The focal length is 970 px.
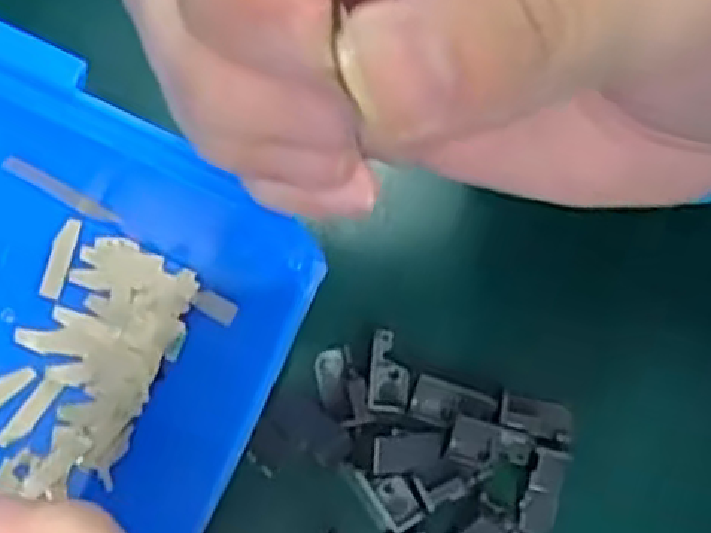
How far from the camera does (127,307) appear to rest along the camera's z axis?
245 millimetres

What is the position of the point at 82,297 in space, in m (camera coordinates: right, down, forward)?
(-0.071, 0.008, 0.246)

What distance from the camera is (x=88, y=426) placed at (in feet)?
0.772

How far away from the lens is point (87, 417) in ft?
0.774

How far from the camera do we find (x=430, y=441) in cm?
24.5

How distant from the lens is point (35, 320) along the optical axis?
242 millimetres

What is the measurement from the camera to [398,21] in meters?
0.123

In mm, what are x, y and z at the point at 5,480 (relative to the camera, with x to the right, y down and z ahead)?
(-86, 53, 229)

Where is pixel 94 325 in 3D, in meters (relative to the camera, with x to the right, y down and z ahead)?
(-0.067, 0.015, 0.243)

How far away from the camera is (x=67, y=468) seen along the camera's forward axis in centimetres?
23.1

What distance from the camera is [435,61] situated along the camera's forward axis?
0.123 metres

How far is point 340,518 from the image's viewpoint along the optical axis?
0.796 ft
